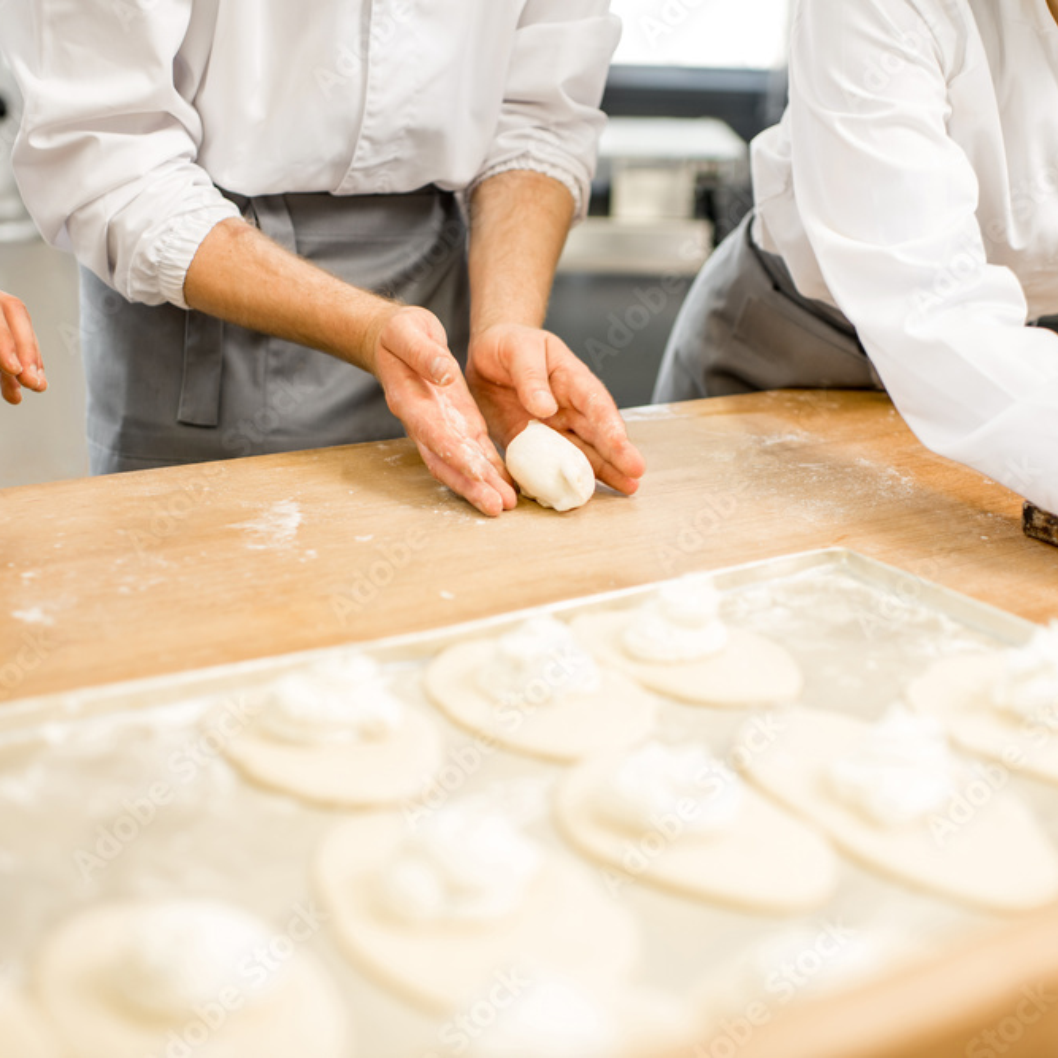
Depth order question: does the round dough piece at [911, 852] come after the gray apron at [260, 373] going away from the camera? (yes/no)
no
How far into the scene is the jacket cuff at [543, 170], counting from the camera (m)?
Looks like 1.474 metres.
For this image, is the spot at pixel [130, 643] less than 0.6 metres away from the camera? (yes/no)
no
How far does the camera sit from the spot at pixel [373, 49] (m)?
I'd say 1.313 metres.
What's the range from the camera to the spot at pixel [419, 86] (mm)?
About 1342 millimetres from the camera.
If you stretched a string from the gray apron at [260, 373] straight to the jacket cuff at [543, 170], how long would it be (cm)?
That's roughly 31.5 centimetres.
